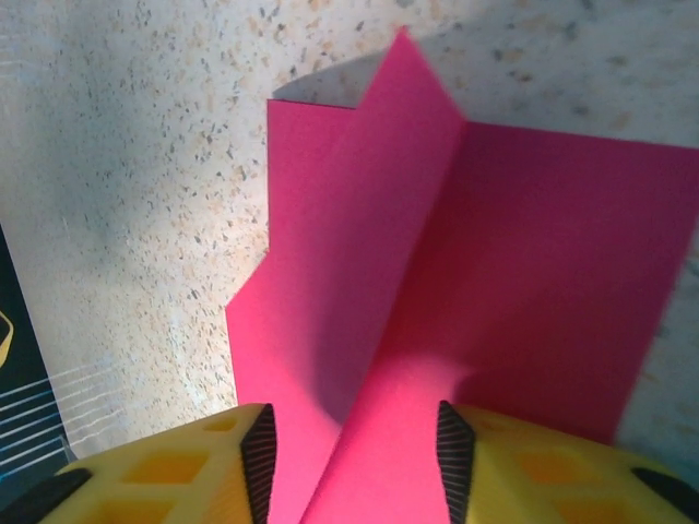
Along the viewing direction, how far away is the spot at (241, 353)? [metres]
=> 0.152 metres
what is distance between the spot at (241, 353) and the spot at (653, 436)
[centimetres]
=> 12.2 centimetres
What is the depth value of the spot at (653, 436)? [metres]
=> 0.068 metres
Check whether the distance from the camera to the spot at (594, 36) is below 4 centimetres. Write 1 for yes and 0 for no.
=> 0
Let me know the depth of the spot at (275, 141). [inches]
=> 4.5 inches
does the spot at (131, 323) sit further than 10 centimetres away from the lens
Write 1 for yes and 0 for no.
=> 1
